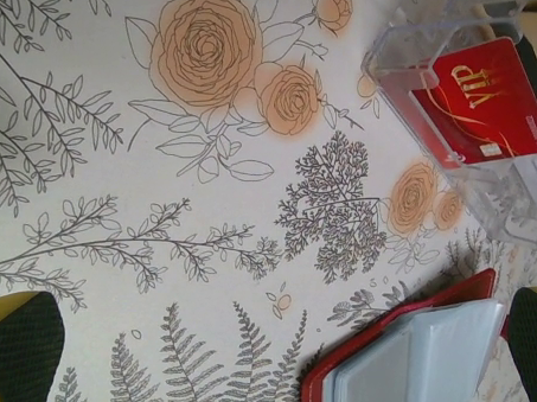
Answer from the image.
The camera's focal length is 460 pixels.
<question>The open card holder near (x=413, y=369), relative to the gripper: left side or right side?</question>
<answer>right</answer>
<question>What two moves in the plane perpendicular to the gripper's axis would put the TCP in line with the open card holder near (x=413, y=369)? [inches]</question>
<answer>3.1 inches to the right and 6.5 inches down</answer>
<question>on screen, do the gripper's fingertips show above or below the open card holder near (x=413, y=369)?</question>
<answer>above</answer>
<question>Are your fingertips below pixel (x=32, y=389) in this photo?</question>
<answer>no</answer>
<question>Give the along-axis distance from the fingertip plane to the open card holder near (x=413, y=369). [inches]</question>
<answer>4.5 inches</answer>
